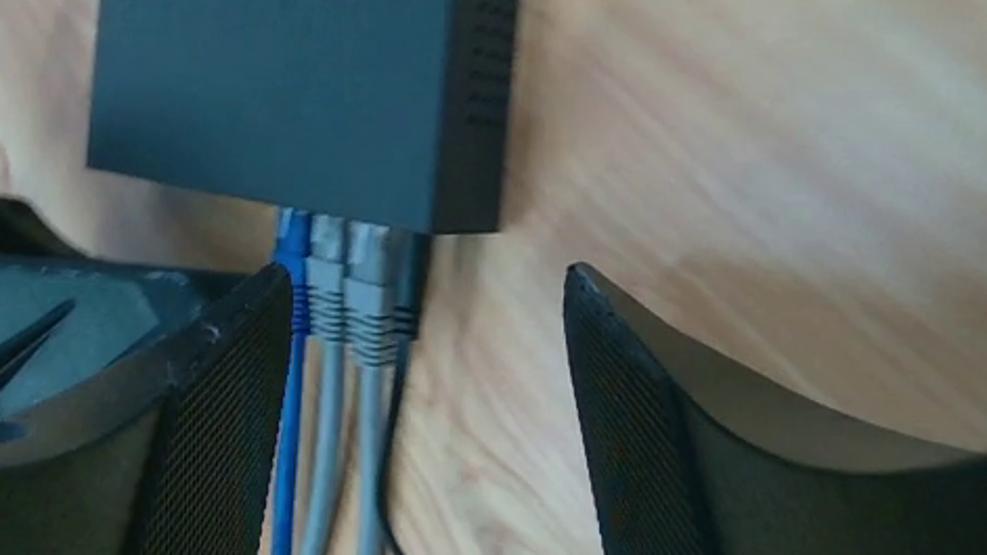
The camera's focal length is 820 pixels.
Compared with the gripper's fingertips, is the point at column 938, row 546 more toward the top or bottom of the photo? bottom
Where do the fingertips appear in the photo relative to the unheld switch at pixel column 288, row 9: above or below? below
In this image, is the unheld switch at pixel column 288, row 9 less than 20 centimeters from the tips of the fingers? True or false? true
